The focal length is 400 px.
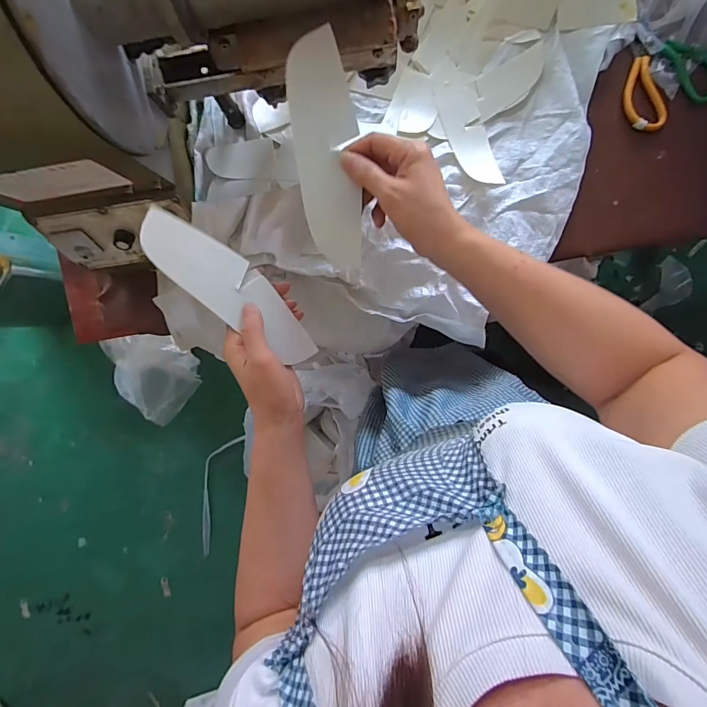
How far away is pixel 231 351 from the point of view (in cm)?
37.5

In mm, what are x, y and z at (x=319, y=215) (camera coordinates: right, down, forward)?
(-32, -129, 377)

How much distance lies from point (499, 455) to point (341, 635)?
14.3 centimetres

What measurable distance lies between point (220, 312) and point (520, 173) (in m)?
0.489

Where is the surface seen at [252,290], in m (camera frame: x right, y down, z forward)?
(-0.097, -0.060, 0.386)

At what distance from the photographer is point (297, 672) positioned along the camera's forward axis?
23.6 cm

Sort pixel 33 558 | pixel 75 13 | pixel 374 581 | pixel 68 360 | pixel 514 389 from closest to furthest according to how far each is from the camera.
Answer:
pixel 374 581, pixel 75 13, pixel 514 389, pixel 68 360, pixel 33 558

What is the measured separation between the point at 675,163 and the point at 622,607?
68.0 cm

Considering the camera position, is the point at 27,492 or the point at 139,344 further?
the point at 27,492

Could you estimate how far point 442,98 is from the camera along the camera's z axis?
58.4 cm

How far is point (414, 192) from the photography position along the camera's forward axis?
1.082 ft

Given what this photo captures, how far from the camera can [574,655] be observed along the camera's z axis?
164mm

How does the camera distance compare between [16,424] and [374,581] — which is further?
[16,424]

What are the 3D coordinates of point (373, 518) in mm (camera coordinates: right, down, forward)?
(13, 109, 265)

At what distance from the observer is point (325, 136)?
1.176 ft

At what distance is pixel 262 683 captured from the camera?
0.237m

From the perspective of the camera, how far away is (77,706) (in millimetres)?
1513

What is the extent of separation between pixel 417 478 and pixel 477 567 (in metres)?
0.079

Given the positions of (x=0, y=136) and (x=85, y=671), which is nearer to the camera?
(x=0, y=136)

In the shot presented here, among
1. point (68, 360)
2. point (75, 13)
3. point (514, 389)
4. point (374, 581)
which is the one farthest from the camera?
point (68, 360)

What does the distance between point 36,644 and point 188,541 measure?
688mm

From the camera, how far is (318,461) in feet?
4.153

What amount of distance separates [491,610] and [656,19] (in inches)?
30.98
